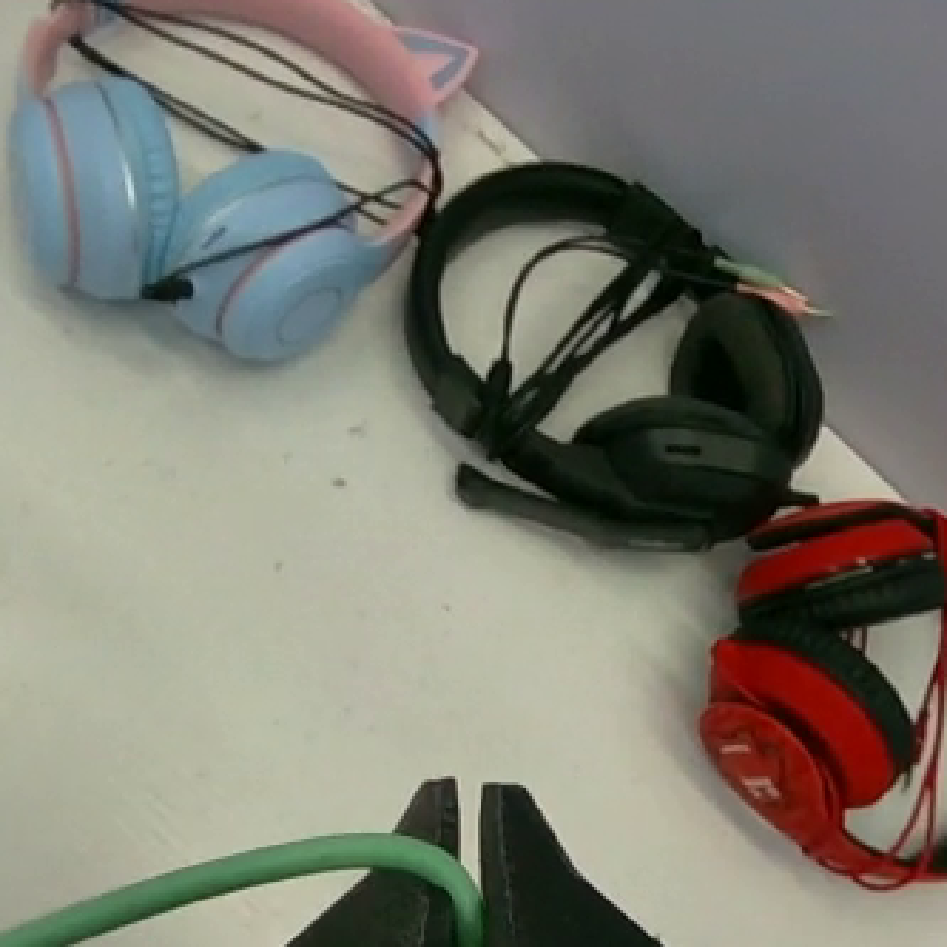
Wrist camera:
Operator: To push the headphones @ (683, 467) away from the padded ear cup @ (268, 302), should I put my hand on the left or right side of the headphones, as seen from the camera?
Robot: Left
Operator: If the headphones is to end up where the padded ear cup is now, must it go right or left in the camera view?
Robot: Left
